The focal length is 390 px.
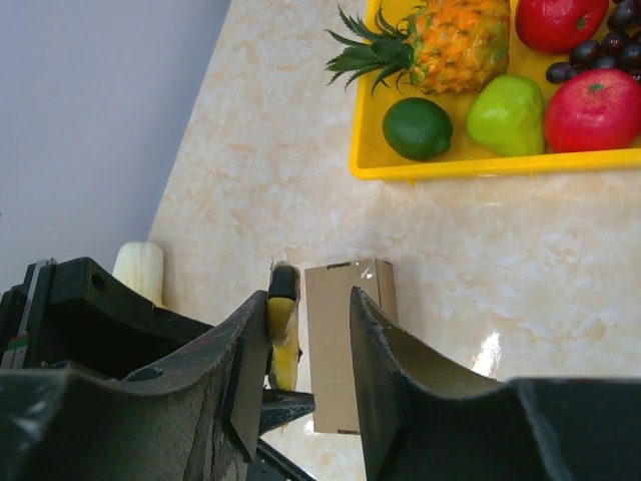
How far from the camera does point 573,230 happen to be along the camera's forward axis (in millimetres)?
380

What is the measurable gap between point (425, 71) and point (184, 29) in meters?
0.530

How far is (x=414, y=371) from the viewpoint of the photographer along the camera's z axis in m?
0.075

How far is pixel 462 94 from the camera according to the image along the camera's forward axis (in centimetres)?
44.7

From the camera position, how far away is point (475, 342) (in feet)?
1.334

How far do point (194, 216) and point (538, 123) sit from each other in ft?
1.696

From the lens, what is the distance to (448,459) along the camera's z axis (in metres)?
0.052

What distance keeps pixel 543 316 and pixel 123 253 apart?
598 millimetres

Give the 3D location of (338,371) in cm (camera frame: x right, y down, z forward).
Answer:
(1.9, 13.7, 42.2)

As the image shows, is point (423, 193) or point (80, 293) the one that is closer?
point (80, 293)

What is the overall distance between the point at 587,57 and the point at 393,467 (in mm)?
432

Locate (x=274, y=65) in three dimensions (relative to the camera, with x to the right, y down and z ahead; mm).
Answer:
(-74, -288, 632)

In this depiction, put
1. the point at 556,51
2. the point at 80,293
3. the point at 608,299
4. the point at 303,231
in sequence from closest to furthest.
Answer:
the point at 80,293 < the point at 608,299 < the point at 556,51 < the point at 303,231

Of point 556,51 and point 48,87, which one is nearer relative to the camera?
point 556,51

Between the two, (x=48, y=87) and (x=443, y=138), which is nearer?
(x=443, y=138)

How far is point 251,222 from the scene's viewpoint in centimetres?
59.5

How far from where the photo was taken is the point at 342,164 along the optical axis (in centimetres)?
53.1

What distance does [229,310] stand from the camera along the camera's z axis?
586 millimetres

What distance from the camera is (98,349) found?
0.519 ft

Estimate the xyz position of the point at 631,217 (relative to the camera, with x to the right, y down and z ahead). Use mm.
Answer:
(287, -24, 358)

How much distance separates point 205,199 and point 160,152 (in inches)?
7.18

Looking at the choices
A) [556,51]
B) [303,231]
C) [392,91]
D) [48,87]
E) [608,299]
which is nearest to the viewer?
[608,299]

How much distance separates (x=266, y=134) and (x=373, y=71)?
0.711 ft
